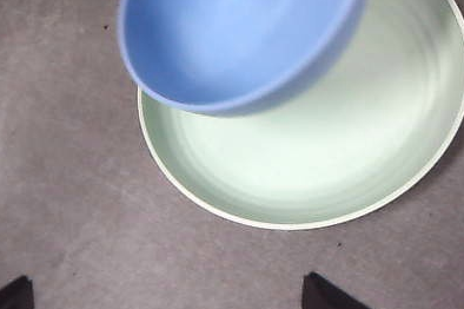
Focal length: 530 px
Do you need to move left to be aligned with the plate @ <316, 160>?
Nope

Project the fingertip-to-bowl @ <234, 18> vector onto the approach axis: how long is it? A rough figure will do. Answer in a sentence.
The bowl @ <234, 18> lies ahead of the gripper tips, along the gripper axis, by 9 inches.

Test item: indicate whether the bowl @ <234, 18> is located left or right of the gripper. Answer in a sentence.
To reach the bowl @ <234, 18>, the hand has to go right.

how far till the fingertips are even with the plate @ <316, 160>
A rough figure will do. Answer in a sentence.
Depth-wise, along the approach, the plate @ <316, 160> lies in front of the fingers by 8 inches.

